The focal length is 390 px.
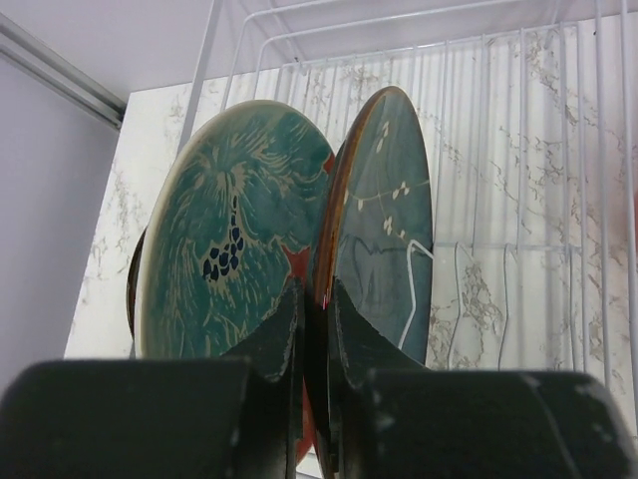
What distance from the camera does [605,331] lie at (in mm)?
271

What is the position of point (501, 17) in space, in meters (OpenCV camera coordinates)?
(0.156, -0.196, 0.340)

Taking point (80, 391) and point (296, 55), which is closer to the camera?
point (80, 391)

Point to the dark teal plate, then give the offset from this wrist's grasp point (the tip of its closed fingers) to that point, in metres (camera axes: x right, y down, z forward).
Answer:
(384,230), offset (0.033, -0.024, 0.059)

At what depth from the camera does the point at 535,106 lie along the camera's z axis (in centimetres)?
33.1

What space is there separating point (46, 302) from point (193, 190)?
433mm

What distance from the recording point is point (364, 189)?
178mm

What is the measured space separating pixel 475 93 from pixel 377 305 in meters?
0.252

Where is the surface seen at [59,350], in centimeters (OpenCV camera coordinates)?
(-33.4, 13.9, 48.6)

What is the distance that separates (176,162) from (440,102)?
0.935 feet

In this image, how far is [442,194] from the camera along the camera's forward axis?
338 millimetres

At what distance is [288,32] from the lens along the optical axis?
38.7 centimetres

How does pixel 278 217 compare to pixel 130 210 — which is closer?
pixel 278 217

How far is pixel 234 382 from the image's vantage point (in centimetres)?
4.1

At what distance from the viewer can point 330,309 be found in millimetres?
111

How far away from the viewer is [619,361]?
10.42 inches

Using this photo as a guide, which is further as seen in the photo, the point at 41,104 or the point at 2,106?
the point at 41,104

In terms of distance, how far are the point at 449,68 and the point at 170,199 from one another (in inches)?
12.53
